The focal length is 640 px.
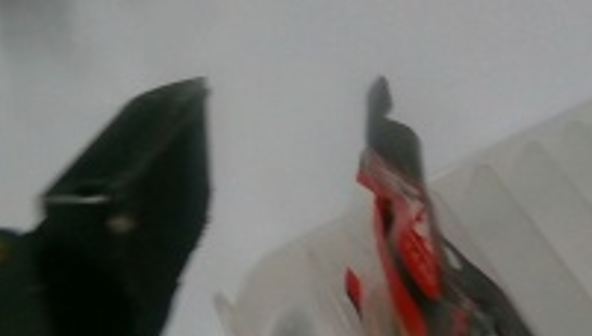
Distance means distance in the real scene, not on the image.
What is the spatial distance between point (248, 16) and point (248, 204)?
0.442ft

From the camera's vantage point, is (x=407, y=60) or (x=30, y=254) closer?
(x=30, y=254)

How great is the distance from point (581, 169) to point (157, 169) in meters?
0.243

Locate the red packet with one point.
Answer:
(425,287)

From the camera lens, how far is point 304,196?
1.082ft

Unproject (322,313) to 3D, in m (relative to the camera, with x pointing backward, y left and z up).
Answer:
(-0.298, -0.013, -0.065)

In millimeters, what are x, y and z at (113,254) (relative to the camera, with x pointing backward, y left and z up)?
(-74, 20, -9)

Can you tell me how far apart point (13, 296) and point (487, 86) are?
33.1 centimetres

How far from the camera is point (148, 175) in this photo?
0.079 metres

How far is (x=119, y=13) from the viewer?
1.339 ft

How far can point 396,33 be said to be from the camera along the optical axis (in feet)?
1.266

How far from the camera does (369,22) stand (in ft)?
1.290

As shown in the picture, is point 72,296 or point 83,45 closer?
point 72,296

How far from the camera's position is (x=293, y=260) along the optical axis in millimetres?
266

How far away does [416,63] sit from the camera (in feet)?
1.222

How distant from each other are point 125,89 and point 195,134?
293 millimetres

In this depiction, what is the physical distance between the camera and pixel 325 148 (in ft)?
1.129

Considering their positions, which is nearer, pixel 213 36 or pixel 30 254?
pixel 30 254
